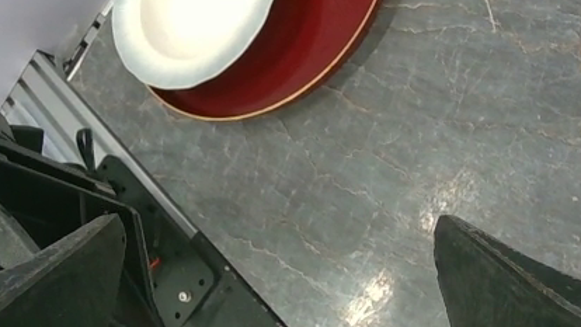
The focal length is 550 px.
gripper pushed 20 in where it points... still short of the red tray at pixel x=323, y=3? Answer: No
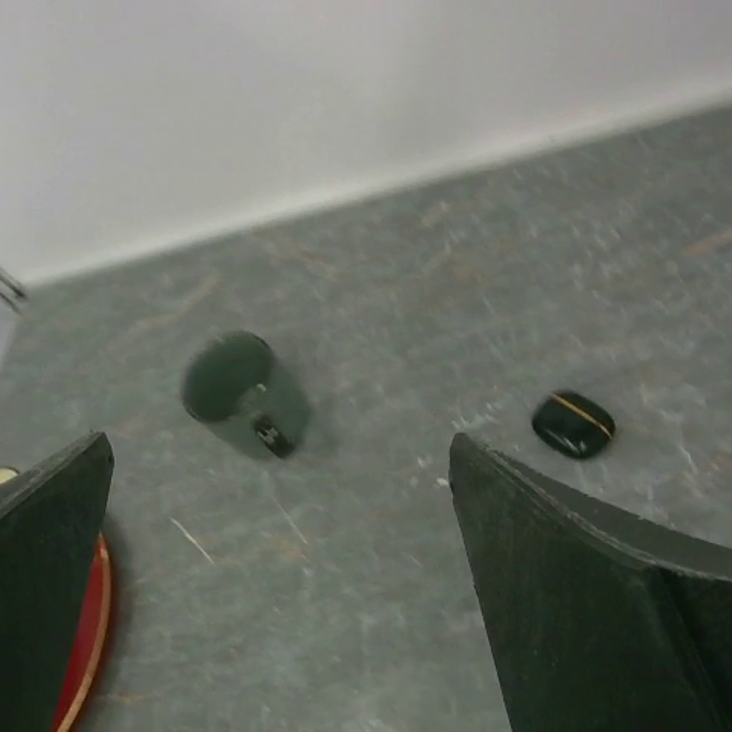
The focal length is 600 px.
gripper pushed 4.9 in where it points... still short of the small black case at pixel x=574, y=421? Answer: Yes
